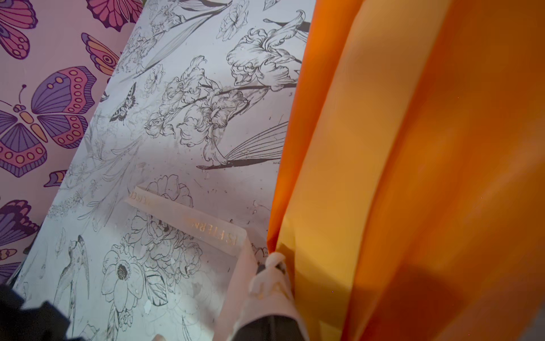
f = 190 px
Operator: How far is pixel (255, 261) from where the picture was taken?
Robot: That's 158 millimeters.
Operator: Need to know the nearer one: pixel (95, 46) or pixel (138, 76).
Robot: That would be pixel (138, 76).
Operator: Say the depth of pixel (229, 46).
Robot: Maybe 268 millimeters.
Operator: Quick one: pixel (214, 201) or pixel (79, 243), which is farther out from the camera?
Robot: Pixel (79, 243), it's more distant.
